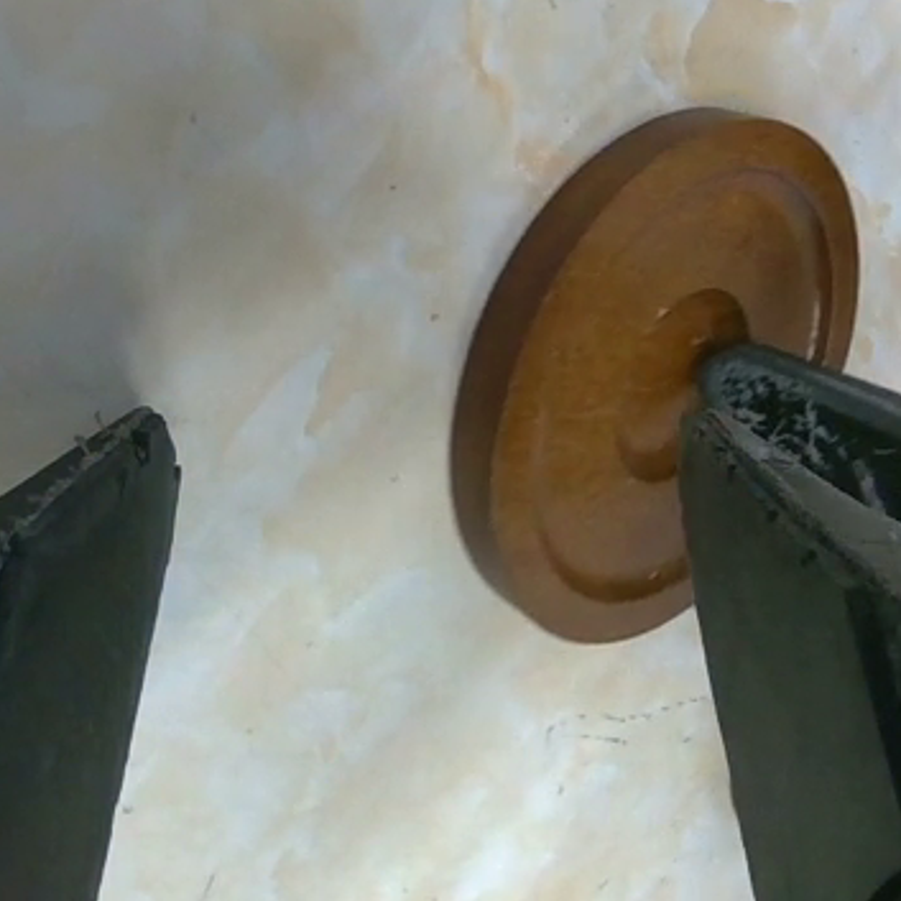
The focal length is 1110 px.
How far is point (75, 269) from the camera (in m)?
0.139
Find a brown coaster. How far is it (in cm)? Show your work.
Position in the image: (687, 253)
Edge pixels: (498, 588), (792, 128)
Apparent size = √((792 - 498)² + (588 - 128)²) = 546 px
Real size ≈ 10.5 cm
Distance from the camera = focal length × real size / apparent size = 1110 × 10.5 / 546 = 21.3 cm
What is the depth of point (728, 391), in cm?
21.5
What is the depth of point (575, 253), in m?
0.187
